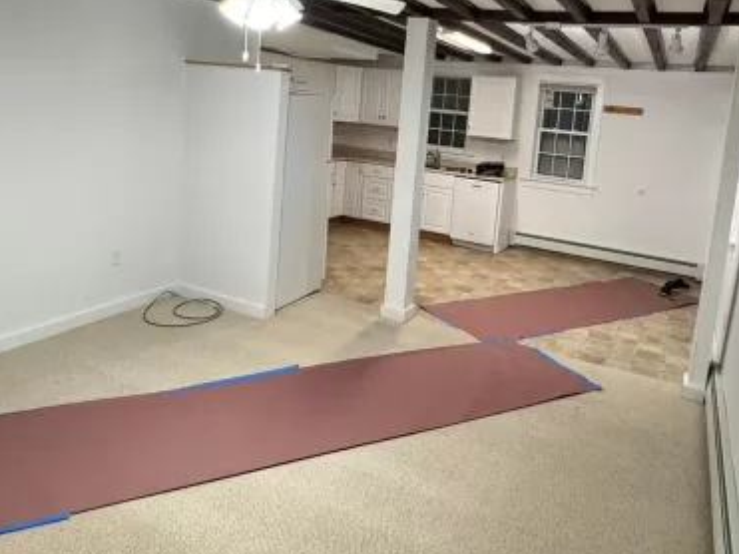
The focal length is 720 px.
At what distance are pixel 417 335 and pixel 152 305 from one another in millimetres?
2058

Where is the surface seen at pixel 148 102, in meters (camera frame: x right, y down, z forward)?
(-1.57, -1.24, 5.28)

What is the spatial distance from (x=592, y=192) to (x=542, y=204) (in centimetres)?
63

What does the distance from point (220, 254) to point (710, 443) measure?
3695 millimetres

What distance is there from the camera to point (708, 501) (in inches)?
129

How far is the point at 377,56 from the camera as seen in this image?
910cm

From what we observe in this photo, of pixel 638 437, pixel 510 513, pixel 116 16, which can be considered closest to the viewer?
pixel 510 513

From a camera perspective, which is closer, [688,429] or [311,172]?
[688,429]

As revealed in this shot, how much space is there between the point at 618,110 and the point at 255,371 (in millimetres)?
5871

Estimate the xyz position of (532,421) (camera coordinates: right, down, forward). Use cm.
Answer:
(93, 83, 403)

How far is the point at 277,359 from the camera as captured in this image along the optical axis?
4.70 metres

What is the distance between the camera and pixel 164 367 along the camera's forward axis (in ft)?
14.5

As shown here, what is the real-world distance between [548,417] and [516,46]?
14.1ft

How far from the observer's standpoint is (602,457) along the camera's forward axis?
3.64 metres

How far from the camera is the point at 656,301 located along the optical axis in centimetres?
693

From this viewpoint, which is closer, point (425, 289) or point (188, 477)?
point (188, 477)

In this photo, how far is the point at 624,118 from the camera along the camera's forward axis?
328 inches

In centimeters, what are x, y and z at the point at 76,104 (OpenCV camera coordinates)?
(-186, -109, 472)

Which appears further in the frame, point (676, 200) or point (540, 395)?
point (676, 200)

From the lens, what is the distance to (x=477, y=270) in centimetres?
769

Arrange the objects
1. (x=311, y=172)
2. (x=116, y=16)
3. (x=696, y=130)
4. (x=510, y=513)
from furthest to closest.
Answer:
(x=696, y=130) → (x=311, y=172) → (x=116, y=16) → (x=510, y=513)

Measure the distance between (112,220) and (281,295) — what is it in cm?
137

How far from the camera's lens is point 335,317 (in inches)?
223
